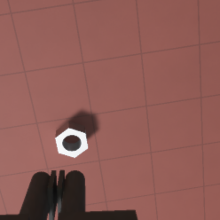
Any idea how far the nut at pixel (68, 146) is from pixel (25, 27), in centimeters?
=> 6.9 centimeters
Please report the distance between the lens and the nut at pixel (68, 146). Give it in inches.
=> 8.7 inches
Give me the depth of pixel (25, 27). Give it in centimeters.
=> 19.4 centimeters
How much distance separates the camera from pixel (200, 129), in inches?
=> 9.0 inches
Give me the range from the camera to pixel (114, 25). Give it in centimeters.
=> 19.8 centimeters
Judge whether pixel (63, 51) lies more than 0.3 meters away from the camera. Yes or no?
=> no
